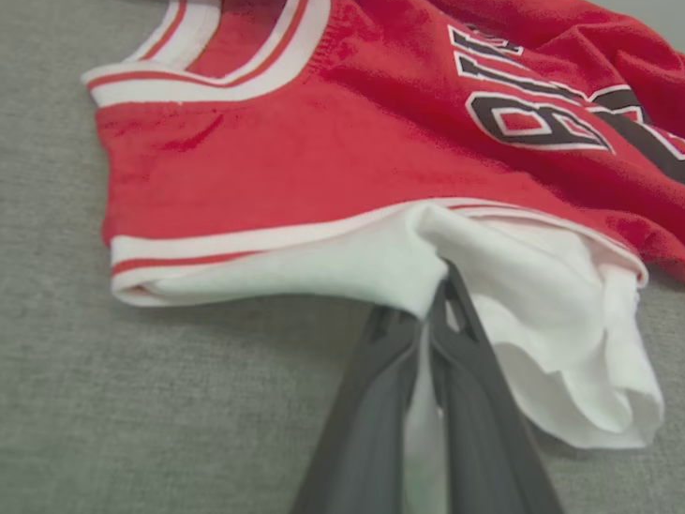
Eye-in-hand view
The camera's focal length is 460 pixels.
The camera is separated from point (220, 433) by 11.4 cm.
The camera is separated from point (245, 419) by 11.6 cm.
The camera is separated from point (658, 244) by 15.2 cm.
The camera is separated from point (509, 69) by 17.9 cm.
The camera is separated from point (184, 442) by 11.3 cm.
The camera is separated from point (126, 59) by 18.7 cm.
